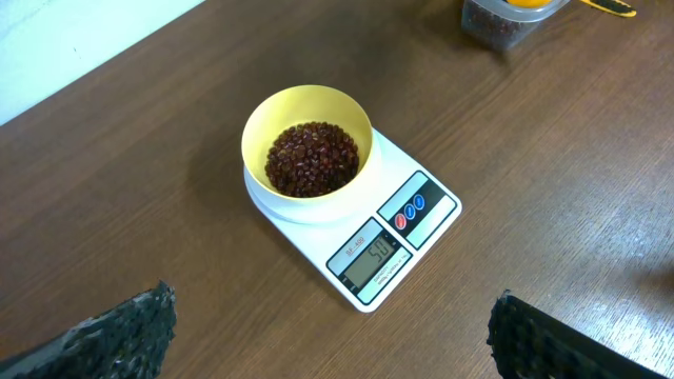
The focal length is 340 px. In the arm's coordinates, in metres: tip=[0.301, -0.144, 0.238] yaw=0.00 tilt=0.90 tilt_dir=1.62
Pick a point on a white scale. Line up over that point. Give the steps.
White scale: pixel (405, 223)
Where the gripper would land: (351, 339)
Offset right in the image: about 0.056 m
Offset up in the image: about 0.107 m
Image right, in the arm's axes = (cos(yaw), sin(yaw)) = (cos(0.00), sin(0.00)) = (1.000, 0.000)
Image up, in the arm's axes = (-sin(yaw), cos(yaw)) = (0.000, 1.000)
Move = offset right * image right + offset up * image up = 0.056 * (1.000, 0.000) + 0.107 * (0.000, 1.000) = (0.056, 0.107) m
Target = tip + move = (0.301, -0.144) + (0.056, 0.107) = (0.357, -0.037) m
Length of the move = sqrt(0.056^2 + 0.107^2) = 0.121 m
Already lined up (within 0.02 m)? 0.121 >= 0.02, so no
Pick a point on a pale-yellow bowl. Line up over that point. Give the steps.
Pale-yellow bowl: pixel (306, 139)
Where the gripper would land: (351, 339)
Offset right in the image: about -0.044 m
Offset up in the image: about 0.188 m
Image right, in the arm's axes = (cos(yaw), sin(yaw)) = (cos(0.00), sin(0.00)) = (1.000, 0.000)
Image up, in the arm's axes = (-sin(yaw), cos(yaw)) = (0.000, 1.000)
Move = offset right * image right + offset up * image up = -0.044 * (1.000, 0.000) + 0.188 * (0.000, 1.000) = (-0.044, 0.188) m
Target = tip + move = (0.301, -0.144) + (-0.044, 0.188) = (0.257, 0.044) m
Length of the move = sqrt((-0.044)^2 + 0.188^2) = 0.193 m
Already lined up (within 0.02 m)? 0.193 >= 0.02, so no
